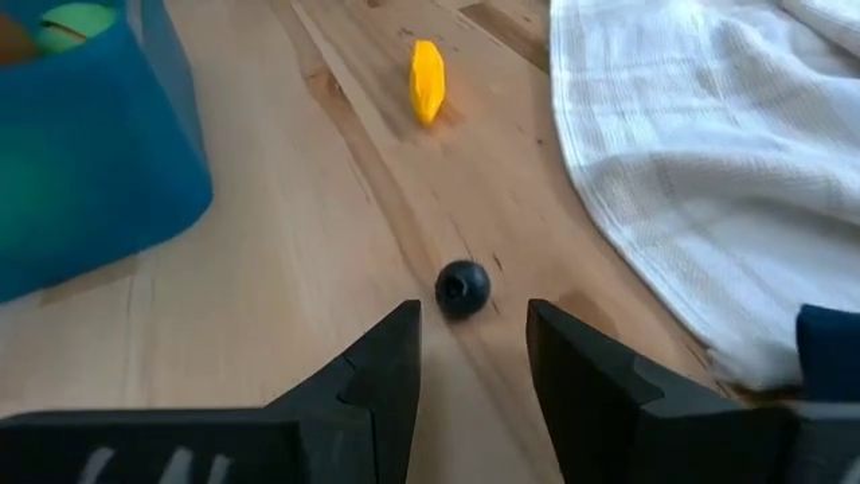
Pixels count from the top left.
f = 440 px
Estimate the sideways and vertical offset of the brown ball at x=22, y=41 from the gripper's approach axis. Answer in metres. left 0.171 m, up 0.070 m
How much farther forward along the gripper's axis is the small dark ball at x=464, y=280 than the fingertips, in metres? 0.009 m
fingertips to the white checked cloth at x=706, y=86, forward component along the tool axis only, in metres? 0.095 m
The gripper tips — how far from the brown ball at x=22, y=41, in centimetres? 20.5 cm
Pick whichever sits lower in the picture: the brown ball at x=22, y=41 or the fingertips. the fingertips
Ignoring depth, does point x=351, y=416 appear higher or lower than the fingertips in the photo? lower
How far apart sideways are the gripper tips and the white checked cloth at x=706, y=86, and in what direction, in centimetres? right 10.0 cm
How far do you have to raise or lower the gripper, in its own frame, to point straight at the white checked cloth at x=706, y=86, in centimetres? up 5.3 cm
